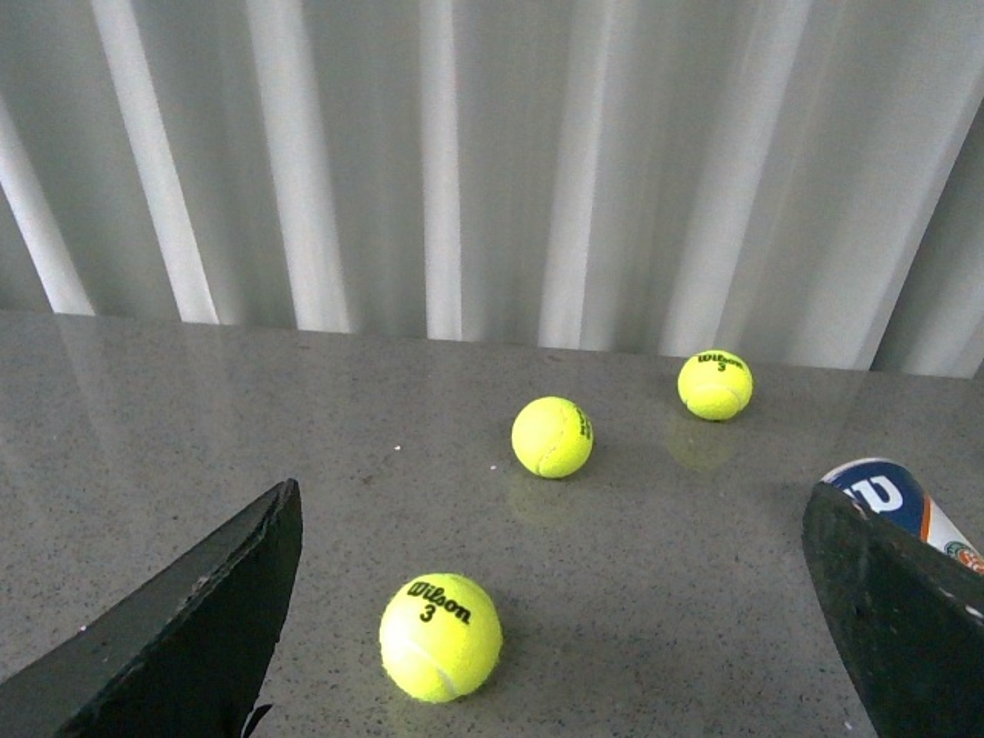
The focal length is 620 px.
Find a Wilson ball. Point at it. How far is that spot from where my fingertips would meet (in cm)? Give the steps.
Where the fingertips would meet: at (545, 507), depth ~ 10.2 cm
Wilson ball: at (440, 635), depth ~ 31.8 cm
Ahead = object depth - fingertip depth = 31.8 - 10.2 = 21.6 cm
Right of the fingertips ~ -3.5 cm
Down from the fingertips ~ 11.3 cm
Straight-line distance = sqrt(ahead**2 + right**2 + down**2) = sqrt(21.6**2 + (-3.5)**2 + 11.3**2) = 24.6 cm
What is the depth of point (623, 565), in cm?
44.1
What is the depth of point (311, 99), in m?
0.579
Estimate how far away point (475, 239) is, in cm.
65.3
